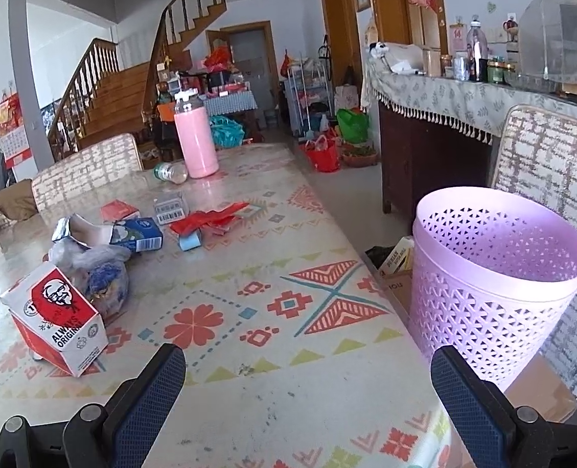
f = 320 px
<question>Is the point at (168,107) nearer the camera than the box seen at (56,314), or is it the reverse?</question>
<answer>The box seen at (56,314)</answer>
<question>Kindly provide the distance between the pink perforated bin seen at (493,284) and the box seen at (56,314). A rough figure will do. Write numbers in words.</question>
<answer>Thirty-seven centimetres</answer>
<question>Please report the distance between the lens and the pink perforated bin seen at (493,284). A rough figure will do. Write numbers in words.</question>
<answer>Twenty-one centimetres</answer>
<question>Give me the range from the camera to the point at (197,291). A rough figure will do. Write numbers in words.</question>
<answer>Thirty centimetres</answer>
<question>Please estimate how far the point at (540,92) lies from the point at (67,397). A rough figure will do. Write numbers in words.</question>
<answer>One hundred twenty centimetres</answer>
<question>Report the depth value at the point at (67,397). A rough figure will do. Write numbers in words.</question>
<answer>Nineteen centimetres</answer>
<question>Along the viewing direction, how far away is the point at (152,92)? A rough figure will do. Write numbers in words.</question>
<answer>Two hundred seventy-one centimetres</answer>
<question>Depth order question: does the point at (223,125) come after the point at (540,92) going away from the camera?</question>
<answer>Yes</answer>
